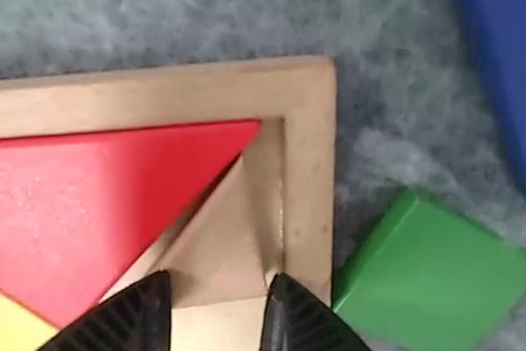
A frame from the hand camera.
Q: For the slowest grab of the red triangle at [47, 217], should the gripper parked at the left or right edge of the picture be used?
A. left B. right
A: B. right
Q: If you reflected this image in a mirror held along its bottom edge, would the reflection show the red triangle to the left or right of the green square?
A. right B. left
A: B. left
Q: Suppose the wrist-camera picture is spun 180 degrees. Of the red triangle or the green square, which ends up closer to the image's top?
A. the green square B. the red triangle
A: A. the green square
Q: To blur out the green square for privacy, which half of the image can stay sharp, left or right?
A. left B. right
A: A. left
